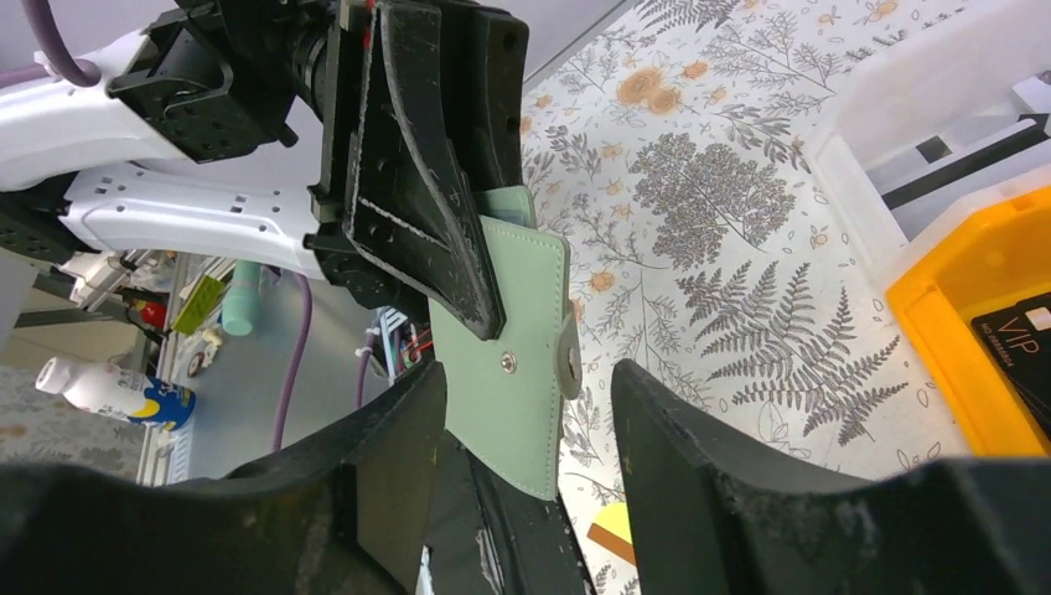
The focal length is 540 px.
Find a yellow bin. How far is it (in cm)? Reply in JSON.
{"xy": [983, 272], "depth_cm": 26.2}
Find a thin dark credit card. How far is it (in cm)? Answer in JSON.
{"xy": [1013, 329], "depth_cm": 27.1}
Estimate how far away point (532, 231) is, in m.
0.184
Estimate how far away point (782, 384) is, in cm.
32.9
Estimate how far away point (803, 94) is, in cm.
41.3
